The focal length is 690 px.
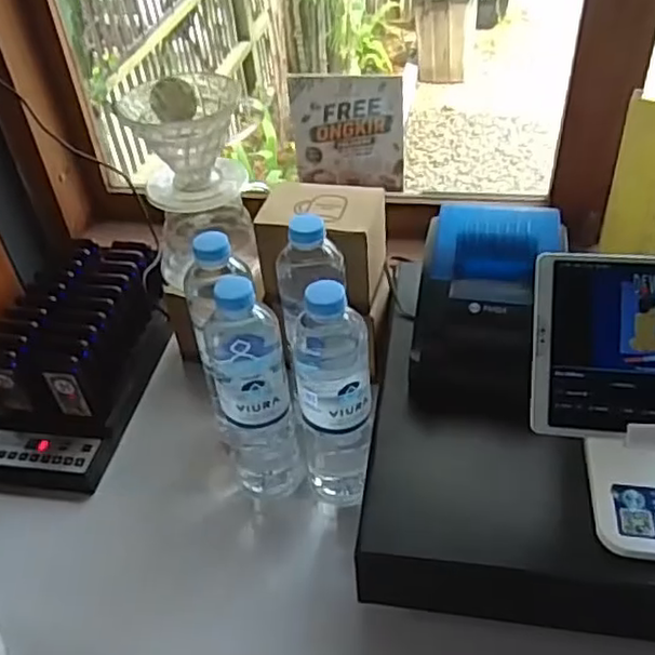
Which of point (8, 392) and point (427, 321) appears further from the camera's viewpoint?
point (8, 392)

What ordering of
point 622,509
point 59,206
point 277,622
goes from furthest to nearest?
point 59,206 > point 277,622 > point 622,509

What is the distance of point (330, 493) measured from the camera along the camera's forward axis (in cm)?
65.2

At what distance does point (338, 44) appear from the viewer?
9.040ft

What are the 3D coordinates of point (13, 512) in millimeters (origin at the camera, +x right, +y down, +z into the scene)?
(-302, 178, 650)

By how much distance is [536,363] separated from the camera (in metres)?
0.468

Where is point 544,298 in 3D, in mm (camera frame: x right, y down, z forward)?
(147, -20, 474)

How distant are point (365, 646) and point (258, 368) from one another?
0.238 meters

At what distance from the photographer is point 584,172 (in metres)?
0.772

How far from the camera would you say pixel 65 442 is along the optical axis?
694mm

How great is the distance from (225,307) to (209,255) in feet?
0.228

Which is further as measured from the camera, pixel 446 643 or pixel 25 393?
pixel 25 393

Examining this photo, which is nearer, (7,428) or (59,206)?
(7,428)

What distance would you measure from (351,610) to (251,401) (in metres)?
0.191

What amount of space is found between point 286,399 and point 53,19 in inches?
21.61

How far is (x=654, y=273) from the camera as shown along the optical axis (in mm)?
463

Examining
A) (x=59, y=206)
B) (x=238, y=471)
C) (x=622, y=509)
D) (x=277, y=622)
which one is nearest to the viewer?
(x=622, y=509)

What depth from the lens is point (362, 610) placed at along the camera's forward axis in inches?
22.23

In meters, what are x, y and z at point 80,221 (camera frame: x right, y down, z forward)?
(-0.334, -0.144, 0.918)

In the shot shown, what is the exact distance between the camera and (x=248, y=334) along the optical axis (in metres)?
0.552

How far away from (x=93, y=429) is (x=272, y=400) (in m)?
0.226

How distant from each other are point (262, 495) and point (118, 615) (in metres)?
0.161

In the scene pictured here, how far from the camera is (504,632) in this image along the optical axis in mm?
539
